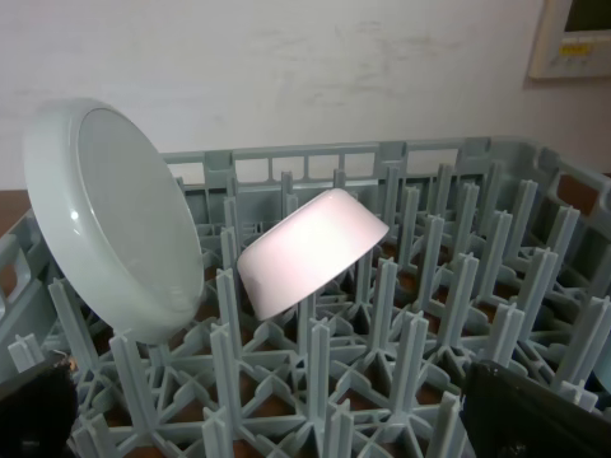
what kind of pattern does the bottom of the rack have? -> it has an open lattice of crisscrossing plastic ribs.
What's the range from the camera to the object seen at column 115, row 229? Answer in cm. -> Roughly 24.1 centimetres
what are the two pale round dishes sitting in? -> they're sitting in a grey plastic dish rack with upright pegs.
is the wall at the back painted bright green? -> no, it's whitish
